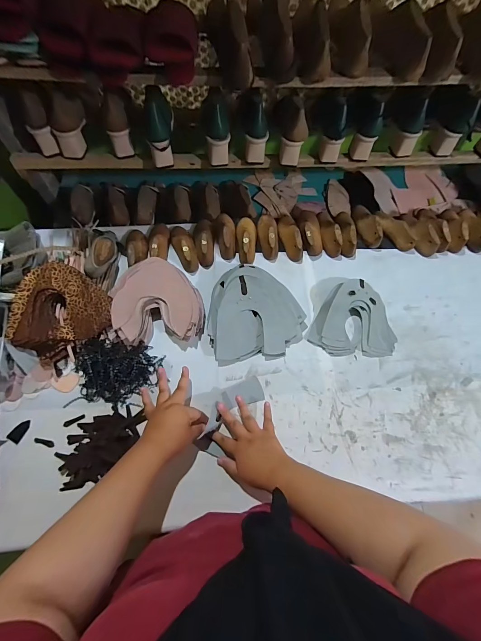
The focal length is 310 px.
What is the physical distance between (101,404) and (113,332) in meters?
0.148

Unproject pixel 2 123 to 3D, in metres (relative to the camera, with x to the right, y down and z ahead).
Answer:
(-0.565, -0.467, 0.729)

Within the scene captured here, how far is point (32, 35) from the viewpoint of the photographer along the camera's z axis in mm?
523

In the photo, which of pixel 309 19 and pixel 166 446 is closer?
pixel 166 446

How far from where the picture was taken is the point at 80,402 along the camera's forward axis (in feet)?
2.040

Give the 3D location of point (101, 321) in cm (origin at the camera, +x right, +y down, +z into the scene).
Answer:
(-28.3, 0.2, 62.7)

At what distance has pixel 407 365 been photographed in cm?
68.4

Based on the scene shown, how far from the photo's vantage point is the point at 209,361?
66.6 centimetres

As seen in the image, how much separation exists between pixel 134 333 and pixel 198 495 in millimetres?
337

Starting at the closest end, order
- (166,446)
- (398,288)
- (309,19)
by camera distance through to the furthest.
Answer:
1. (166,446)
2. (309,19)
3. (398,288)

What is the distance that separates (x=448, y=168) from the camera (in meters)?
1.253

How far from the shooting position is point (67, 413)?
611mm

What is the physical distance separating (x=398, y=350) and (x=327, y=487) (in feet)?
1.228

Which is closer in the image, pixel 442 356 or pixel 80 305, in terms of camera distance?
pixel 80 305

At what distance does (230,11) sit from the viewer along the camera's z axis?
21.30 inches

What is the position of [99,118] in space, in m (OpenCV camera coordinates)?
(-0.378, -0.543, 0.824)

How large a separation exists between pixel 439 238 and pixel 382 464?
0.570m

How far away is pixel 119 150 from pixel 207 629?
0.857 m

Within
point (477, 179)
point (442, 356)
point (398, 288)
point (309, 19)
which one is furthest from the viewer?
point (477, 179)

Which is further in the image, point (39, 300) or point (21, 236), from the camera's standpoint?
point (21, 236)

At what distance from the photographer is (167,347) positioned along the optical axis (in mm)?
681

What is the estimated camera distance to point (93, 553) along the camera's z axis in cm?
35.9

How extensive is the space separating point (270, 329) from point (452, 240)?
542 millimetres
